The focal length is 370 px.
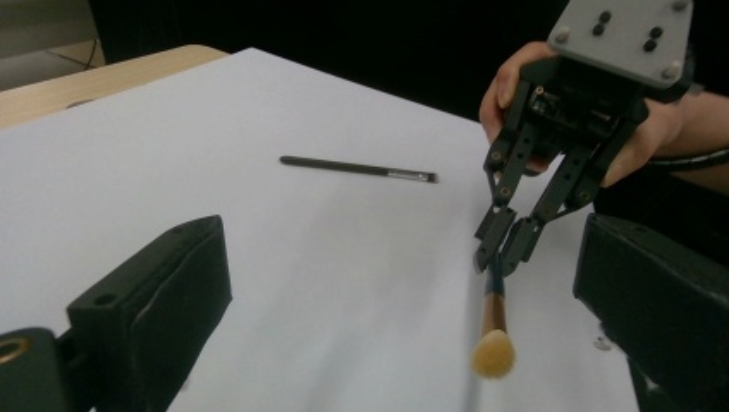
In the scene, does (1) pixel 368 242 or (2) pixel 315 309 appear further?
(1) pixel 368 242

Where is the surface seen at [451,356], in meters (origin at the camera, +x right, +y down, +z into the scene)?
(0.052, 0.091, 0.225)

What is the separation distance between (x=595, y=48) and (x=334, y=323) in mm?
194

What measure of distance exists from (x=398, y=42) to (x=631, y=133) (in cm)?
93.7

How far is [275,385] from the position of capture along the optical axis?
0.622 feet

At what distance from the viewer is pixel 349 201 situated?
12.65 inches

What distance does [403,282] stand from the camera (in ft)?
0.863

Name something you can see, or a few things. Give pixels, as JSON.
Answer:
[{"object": "makeup brush", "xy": [494, 318]}]

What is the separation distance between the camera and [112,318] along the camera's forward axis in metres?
0.055

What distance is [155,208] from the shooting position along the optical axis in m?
0.266

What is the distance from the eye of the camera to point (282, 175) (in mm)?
329

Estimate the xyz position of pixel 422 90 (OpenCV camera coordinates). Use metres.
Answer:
(0.166, -0.338, 1.088)

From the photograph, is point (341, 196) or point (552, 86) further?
point (341, 196)

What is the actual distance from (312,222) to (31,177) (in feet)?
0.659

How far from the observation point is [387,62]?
1083mm

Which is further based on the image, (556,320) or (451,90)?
(451,90)

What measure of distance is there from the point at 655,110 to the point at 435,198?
0.579ft

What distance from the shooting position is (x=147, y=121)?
35.2 cm
